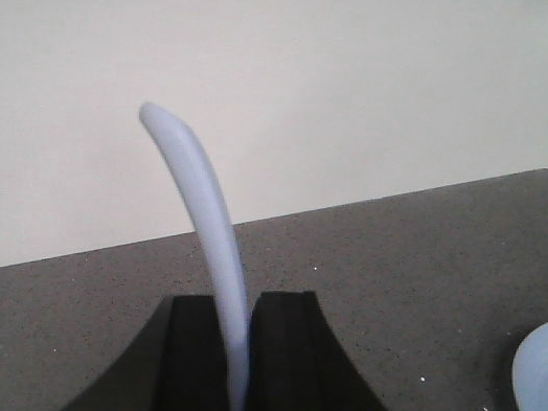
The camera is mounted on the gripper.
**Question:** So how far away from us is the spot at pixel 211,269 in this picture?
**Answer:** ~0.096 m

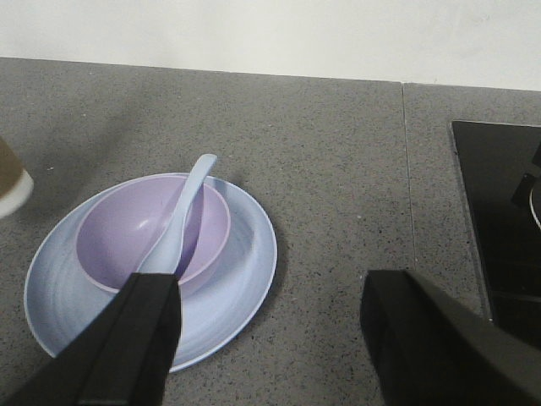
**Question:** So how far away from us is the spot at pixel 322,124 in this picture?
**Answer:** ~0.581 m

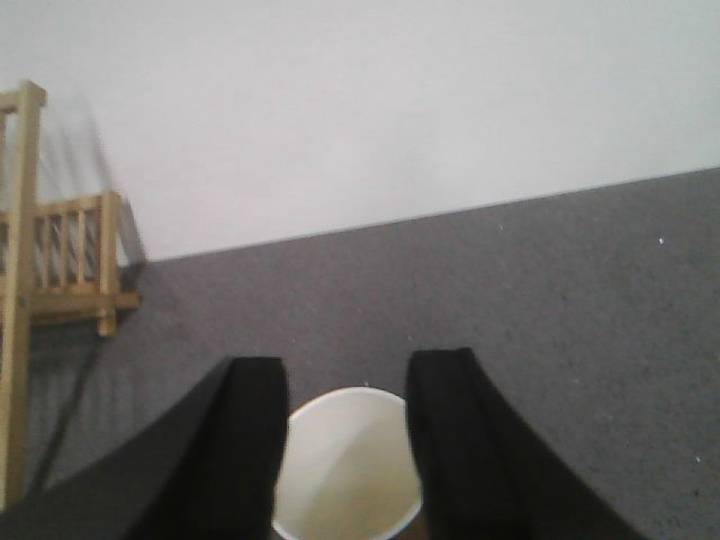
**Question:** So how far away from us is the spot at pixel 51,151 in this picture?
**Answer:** ~0.674 m

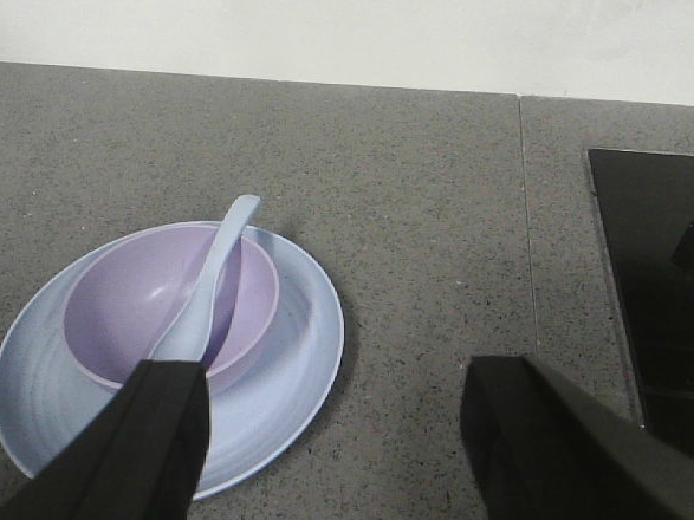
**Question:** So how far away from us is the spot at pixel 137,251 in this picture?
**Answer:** ~0.412 m

